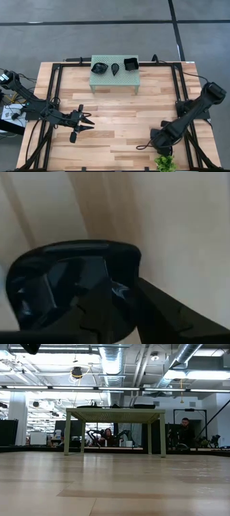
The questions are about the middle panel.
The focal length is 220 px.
In image terms, is the black plate seen at [70, 284] left of the end effector? Write 1 for yes and 0 for no. Answer: 1
How far forward along the gripper's pointing direction does the black plate seen at [70, 284] sit relative to the gripper's fingertips (mm)? Answer: 22 mm
